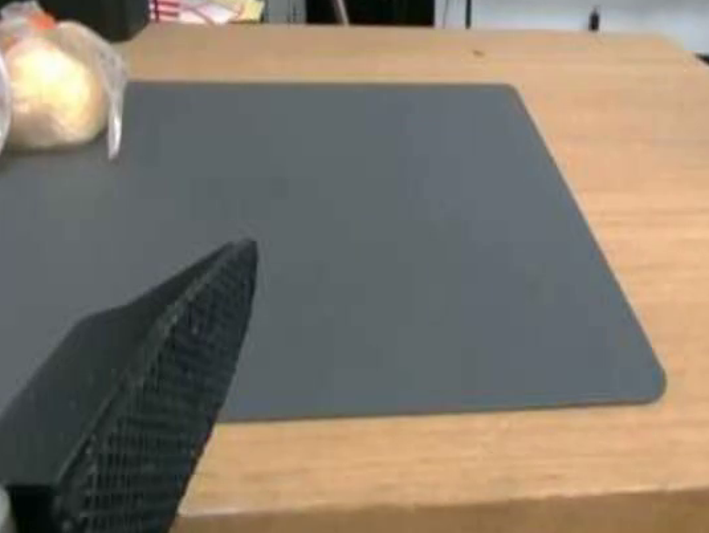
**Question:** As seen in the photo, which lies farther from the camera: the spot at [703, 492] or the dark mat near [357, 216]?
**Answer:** I'd go with the dark mat near [357, 216].

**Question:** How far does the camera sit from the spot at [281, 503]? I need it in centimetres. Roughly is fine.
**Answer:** About 21 cm from the camera.

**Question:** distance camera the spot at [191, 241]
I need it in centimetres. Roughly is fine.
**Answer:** It's roughly 35 cm from the lens.

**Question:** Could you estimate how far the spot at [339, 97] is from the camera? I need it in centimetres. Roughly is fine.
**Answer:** The camera is 55 cm from the spot at [339, 97].

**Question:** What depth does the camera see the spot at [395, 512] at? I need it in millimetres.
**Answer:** It's roughly 203 mm from the lens.

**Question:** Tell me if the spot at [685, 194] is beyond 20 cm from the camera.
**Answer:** Yes.

